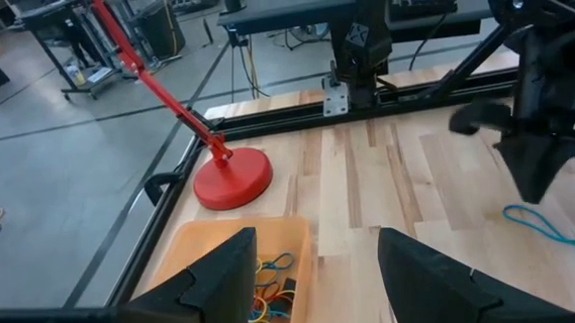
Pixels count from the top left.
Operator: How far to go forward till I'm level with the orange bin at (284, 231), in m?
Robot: 0.300
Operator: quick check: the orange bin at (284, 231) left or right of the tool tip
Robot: left
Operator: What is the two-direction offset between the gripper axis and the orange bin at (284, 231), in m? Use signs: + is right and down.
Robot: (-0.017, 0.156)
